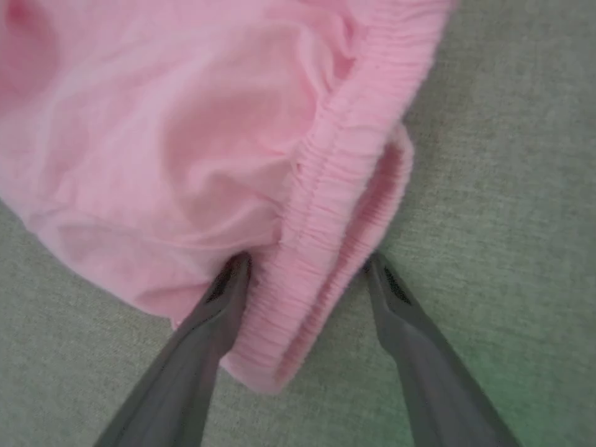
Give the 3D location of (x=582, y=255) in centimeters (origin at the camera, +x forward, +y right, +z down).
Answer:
(8.0, 7.9, 0.9)

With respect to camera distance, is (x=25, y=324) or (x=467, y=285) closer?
(x=467, y=285)

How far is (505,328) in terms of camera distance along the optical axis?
8.3cm

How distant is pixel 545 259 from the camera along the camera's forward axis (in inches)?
3.24

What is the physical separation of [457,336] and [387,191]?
47 mm

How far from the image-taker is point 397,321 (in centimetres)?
7.4

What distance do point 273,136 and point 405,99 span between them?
0.037 metres

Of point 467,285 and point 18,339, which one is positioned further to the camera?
point 18,339

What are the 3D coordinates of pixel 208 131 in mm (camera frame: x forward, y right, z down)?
(87, -25, -26)

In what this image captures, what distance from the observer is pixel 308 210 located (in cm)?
8.7

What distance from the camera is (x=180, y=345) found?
0.069 meters

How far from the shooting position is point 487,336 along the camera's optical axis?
3.31 inches

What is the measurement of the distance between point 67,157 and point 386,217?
0.103 meters

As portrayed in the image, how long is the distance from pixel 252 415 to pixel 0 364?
12.1 cm

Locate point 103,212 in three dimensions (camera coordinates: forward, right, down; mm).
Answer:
(91, -57, -3)

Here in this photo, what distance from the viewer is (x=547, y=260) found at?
82 millimetres

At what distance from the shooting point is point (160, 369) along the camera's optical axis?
64mm

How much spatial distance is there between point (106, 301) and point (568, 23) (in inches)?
7.33

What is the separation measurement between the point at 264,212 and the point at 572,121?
3.77 inches

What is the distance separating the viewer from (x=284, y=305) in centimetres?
9.2

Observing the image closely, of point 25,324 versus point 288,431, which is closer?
point 288,431
